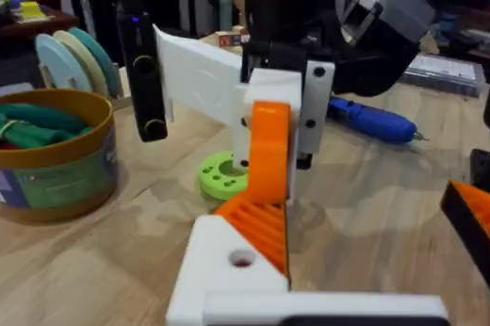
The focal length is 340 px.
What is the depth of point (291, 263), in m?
0.352
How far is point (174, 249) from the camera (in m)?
0.352
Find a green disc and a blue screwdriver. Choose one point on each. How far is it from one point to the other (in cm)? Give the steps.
Green disc: pixel (223, 174), depth ≈ 44.9 cm
Blue screwdriver: pixel (374, 117), depth ≈ 55.8 cm
Difference across the image ≈ 24.4 cm
Depth difference = 55.8 - 44.9 = 10.9 cm
Straight-line distance = sqrt(difference across the image^2 + depth difference^2) = sqrt(24.4^2 + 10.9^2) = 26.7 cm
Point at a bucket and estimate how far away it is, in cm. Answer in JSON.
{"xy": [54, 166], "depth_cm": 32.1}
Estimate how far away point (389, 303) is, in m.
0.117
